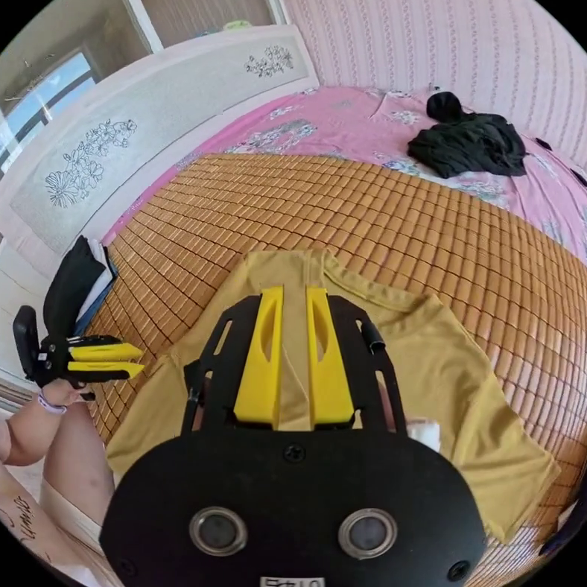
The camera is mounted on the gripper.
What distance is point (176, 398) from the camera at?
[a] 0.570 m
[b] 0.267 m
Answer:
b
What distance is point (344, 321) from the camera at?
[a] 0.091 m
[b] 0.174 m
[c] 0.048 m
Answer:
a
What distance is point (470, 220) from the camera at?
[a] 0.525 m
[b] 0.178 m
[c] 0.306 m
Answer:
c
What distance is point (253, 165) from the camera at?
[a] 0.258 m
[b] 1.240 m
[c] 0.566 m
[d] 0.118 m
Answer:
c
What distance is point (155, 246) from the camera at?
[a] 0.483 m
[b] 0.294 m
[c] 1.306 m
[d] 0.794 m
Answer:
a
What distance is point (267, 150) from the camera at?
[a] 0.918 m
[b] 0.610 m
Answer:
b
